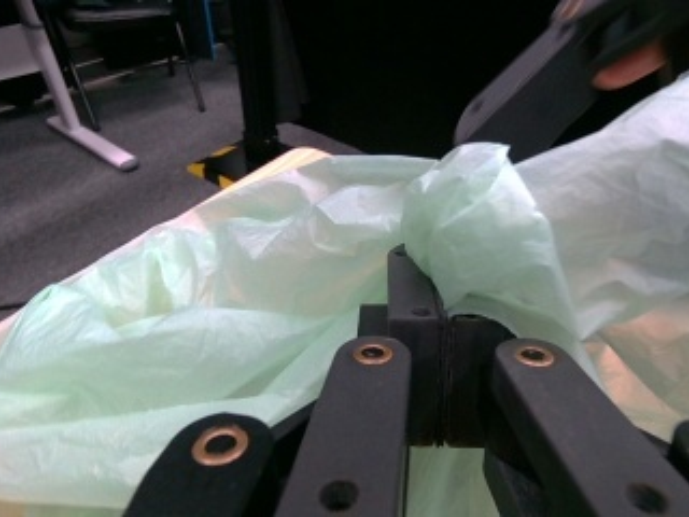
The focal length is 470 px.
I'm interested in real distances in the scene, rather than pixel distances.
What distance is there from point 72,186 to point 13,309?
22.01 inches

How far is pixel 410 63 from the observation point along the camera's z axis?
4.082ft

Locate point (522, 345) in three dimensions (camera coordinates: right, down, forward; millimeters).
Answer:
(28, 14, 72)

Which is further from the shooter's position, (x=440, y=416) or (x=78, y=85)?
(x=78, y=85)

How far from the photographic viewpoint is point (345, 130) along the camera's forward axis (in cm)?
156.1

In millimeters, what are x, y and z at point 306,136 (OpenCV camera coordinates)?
(-132, -444, 1727)

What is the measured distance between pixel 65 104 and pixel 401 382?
211.8 centimetres

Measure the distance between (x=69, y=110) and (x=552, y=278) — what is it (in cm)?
211.7

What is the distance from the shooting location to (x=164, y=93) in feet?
7.311

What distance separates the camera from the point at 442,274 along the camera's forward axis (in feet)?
0.308

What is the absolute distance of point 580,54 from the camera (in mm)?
101

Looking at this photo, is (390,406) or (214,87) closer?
(390,406)

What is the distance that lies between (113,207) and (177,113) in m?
0.697

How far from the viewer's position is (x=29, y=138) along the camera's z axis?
1872mm

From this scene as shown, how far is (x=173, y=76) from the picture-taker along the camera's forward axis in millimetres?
2371

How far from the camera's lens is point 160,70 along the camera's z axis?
242.6 centimetres

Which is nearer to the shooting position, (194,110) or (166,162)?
(166,162)

